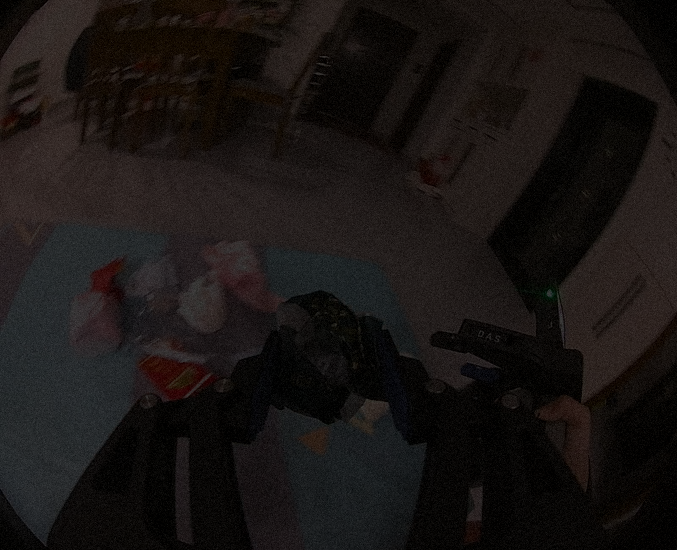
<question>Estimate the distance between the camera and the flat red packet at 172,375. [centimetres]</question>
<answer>21.4 cm.</answer>
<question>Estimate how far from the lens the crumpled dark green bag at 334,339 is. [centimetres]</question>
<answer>10.4 cm.</answer>
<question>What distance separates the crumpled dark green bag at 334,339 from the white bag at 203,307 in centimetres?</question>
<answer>21.0 cm.</answer>
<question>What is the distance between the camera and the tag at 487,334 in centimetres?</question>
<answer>18.8 cm.</answer>
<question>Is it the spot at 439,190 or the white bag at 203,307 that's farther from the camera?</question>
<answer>The spot at 439,190.</answer>
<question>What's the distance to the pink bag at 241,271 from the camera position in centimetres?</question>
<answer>31.2 cm.</answer>
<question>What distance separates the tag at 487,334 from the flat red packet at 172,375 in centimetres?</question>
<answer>30.0 cm.</answer>
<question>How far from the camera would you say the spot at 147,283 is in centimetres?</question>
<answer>24.9 cm.</answer>
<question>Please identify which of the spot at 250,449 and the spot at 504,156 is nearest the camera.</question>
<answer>The spot at 250,449.</answer>
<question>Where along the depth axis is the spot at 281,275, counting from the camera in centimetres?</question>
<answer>40.3 cm.</answer>
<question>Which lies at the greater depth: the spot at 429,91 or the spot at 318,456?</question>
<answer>The spot at 429,91.</answer>
